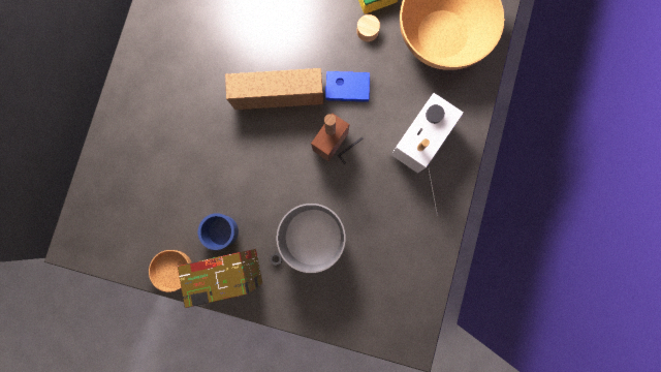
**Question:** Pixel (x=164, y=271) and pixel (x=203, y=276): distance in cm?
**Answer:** 16.9 centimeters

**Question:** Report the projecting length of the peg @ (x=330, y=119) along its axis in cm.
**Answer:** 6.7 centimeters

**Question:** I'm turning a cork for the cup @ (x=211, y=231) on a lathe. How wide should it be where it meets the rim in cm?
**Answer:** 5.1 centimeters

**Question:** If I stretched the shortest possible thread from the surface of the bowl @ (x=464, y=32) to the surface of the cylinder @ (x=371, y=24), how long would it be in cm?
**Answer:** 3.9 centimeters

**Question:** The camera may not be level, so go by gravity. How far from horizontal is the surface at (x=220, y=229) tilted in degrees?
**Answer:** 0°

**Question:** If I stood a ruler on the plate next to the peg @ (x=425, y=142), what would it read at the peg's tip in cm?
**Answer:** 4.3 centimeters

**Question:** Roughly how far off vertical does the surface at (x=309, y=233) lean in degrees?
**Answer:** 90°

